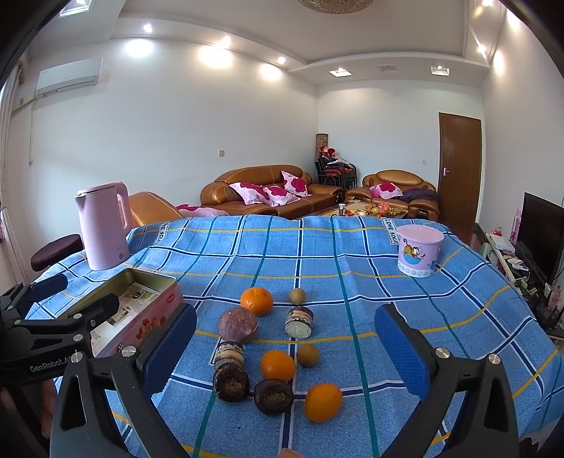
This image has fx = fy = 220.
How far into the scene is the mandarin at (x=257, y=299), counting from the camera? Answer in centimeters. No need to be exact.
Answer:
About 29 cm from the camera.
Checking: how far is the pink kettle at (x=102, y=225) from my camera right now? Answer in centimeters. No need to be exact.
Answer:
Depth: 40 cm.
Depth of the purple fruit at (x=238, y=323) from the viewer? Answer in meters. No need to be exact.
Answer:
The camera is 0.23 m from the purple fruit at (x=238, y=323).
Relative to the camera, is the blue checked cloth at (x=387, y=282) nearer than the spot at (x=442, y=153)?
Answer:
Yes.
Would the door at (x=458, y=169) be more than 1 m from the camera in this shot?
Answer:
Yes.
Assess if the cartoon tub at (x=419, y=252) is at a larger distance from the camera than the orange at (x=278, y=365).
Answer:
Yes.
